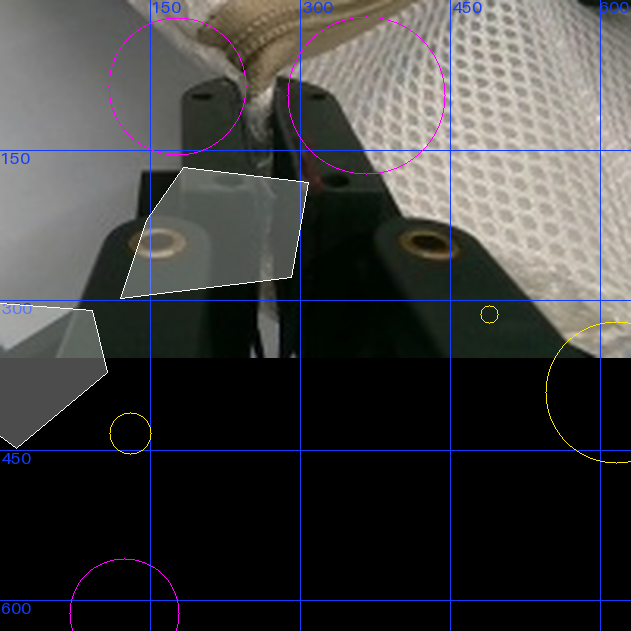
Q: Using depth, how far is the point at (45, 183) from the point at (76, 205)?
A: 0.9 cm
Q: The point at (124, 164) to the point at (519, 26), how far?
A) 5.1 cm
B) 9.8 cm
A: B
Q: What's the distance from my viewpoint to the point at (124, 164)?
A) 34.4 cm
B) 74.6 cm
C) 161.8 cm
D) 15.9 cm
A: D
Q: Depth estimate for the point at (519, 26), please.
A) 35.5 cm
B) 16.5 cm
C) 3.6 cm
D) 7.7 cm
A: B
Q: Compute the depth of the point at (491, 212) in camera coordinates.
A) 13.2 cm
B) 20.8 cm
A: A
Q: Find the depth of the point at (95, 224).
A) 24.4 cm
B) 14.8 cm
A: B
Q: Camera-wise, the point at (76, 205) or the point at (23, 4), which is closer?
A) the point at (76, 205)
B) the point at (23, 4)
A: A
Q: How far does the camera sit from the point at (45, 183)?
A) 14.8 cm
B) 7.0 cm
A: A
